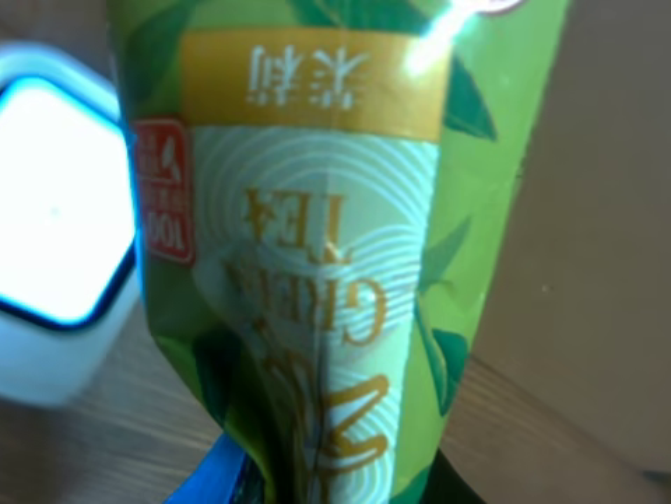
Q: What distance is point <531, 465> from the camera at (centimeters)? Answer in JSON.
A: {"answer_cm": 45.6}
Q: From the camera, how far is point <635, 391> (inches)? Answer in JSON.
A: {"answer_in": 16.9}
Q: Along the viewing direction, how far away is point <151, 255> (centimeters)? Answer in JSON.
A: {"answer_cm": 6.5}
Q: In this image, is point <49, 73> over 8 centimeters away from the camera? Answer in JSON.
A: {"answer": true}
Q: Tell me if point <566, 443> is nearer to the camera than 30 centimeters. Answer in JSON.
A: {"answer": false}
